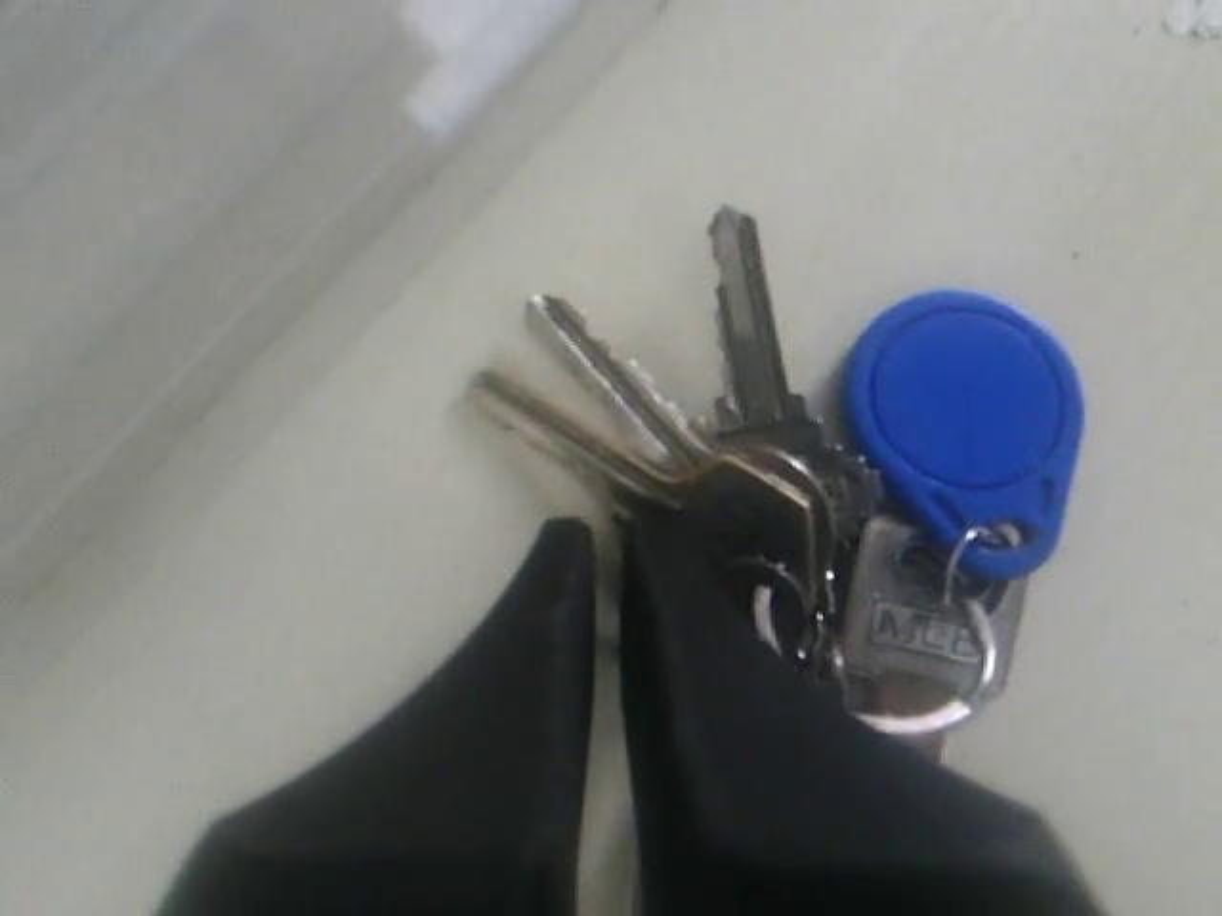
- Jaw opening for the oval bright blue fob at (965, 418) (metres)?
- 0.029 metres
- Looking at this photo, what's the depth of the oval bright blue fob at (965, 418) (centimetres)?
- 12.0 centimetres
